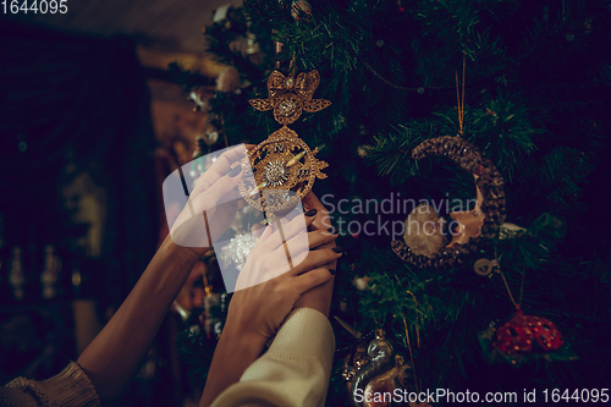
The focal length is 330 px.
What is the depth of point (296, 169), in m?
0.515
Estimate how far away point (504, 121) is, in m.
0.366
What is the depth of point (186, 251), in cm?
56.1
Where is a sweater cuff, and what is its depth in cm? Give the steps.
Position in the image: (304, 337)
Edges: (275, 337), (334, 337)
Size in pixels = 334 - 275 = 59 px
True size ≈ 7.5 cm
Depth = focal length * true size / size in pixels = 330 * 7.5 / 59 = 41.9 cm
